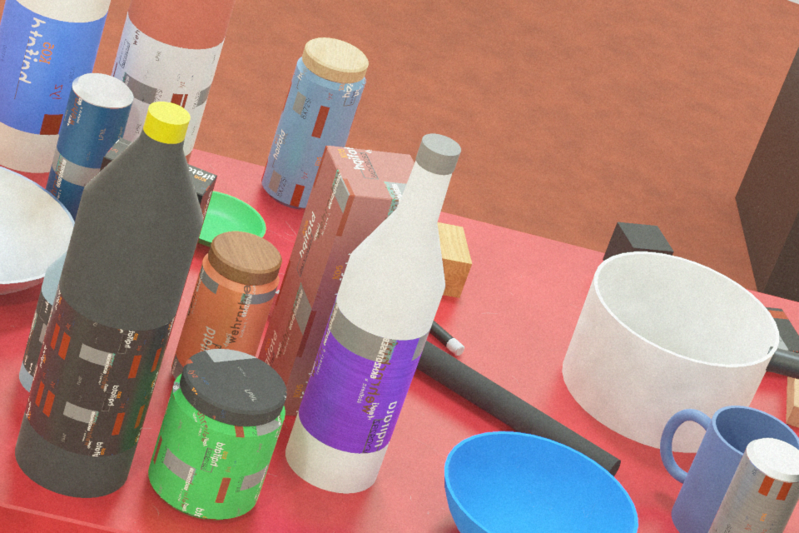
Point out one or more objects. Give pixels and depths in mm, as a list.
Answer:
- jar [314, 117]: 2254 mm

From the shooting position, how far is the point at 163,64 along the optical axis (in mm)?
2178

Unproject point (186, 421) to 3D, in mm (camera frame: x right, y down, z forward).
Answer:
(-158, 115, 1843)

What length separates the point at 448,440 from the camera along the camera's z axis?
81.29 inches

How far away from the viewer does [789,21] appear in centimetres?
530.0

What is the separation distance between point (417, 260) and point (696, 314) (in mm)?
475

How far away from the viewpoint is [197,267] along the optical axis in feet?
7.138

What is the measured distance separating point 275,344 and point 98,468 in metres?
0.243

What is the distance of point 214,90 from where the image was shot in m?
4.296

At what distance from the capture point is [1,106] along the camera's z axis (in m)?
2.200

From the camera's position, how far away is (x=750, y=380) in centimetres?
213.7

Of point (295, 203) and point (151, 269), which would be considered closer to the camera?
point (151, 269)

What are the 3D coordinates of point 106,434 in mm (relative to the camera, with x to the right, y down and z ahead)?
(-215, 123, 1833)

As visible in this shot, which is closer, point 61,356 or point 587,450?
point 61,356

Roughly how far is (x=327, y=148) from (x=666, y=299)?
43.5 cm

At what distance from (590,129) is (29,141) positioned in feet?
8.141

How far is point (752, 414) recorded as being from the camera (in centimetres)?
205.6
